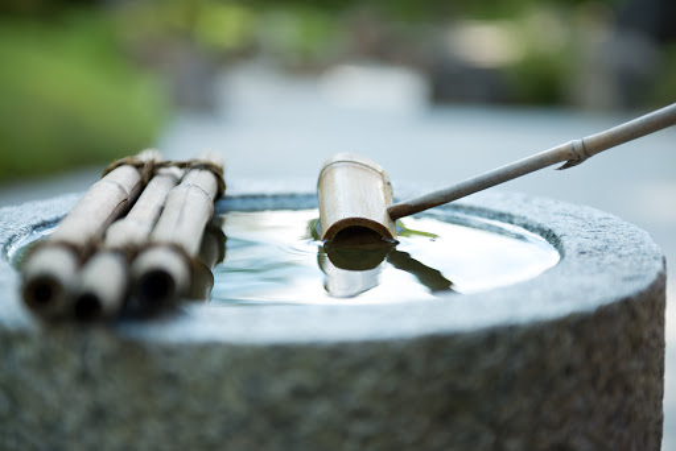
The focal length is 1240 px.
The picture puts the bamboo stick near (78, 239) at a depth of 1028 mm.
The picture puts the bundle of bamboo sticks at a depth of 1034 mm.
The picture puts point (548, 381) at a depth of 988 mm.
The picture puts point (28, 358) at a depth of 979 mm.
The picture puts point (82, 385) at a depth of 968 mm.
The picture puts point (363, 356) at a depth of 940 mm.
